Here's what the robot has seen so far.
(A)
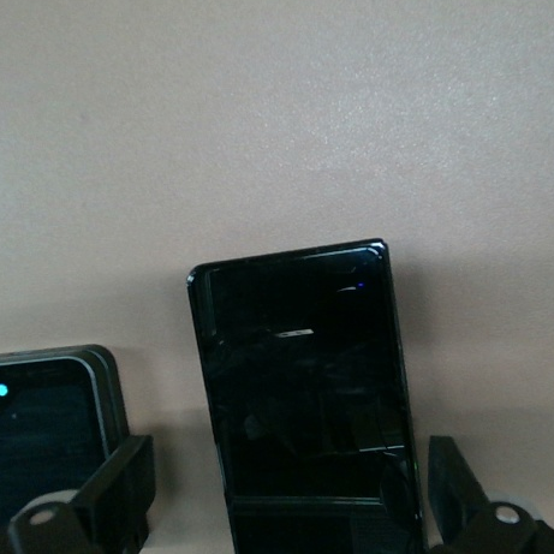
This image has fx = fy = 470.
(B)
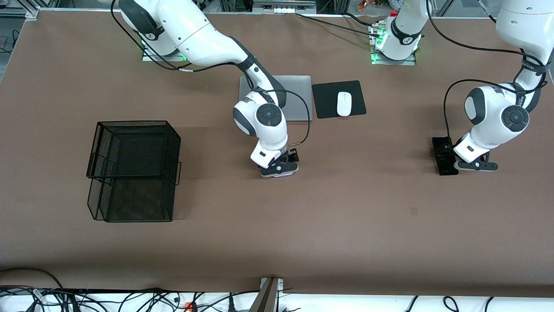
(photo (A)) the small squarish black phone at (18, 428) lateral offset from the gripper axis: 101 mm to the left
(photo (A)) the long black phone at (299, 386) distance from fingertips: 25 mm
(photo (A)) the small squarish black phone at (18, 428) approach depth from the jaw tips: 6 mm
